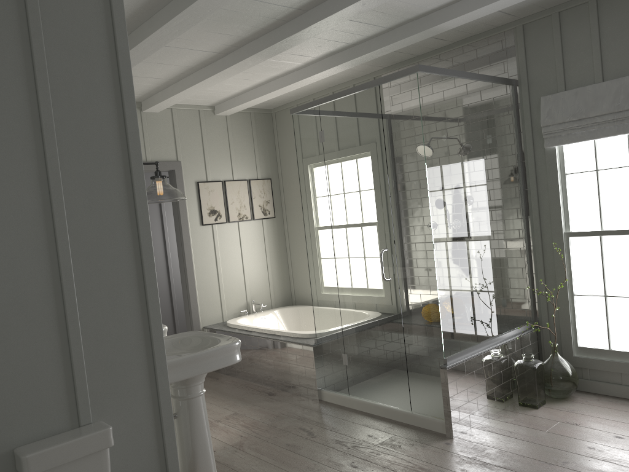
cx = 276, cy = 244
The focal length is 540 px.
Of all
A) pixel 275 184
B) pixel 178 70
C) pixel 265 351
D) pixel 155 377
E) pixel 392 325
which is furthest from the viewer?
pixel 275 184

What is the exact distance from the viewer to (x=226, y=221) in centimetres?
589

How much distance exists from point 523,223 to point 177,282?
428cm

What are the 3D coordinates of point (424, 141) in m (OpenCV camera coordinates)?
(0.93, -0.65, 3.42)

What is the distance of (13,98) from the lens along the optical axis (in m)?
2.00

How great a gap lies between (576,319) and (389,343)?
4.69ft

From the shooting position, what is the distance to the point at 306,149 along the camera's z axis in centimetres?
425

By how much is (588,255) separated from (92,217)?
3.43 meters

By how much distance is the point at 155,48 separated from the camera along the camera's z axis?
3.54 m

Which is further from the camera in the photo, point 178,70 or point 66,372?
point 178,70

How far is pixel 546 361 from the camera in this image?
3917 mm

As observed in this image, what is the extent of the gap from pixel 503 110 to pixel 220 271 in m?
3.18

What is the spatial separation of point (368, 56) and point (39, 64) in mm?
2853

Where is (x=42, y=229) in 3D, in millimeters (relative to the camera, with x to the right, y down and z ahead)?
(-881, -56, 2047)

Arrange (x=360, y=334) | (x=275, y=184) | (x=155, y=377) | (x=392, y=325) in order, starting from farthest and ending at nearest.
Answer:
(x=275, y=184)
(x=360, y=334)
(x=392, y=325)
(x=155, y=377)

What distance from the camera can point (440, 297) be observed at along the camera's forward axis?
3.47 meters

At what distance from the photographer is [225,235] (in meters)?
5.89

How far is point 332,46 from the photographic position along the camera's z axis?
4.21m

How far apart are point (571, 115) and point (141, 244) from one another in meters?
3.15

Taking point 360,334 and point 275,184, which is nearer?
point 360,334

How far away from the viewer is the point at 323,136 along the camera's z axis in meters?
4.09

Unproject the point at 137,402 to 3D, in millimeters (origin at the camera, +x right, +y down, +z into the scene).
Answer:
(-580, 656, 2260)

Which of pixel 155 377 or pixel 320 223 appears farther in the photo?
pixel 320 223
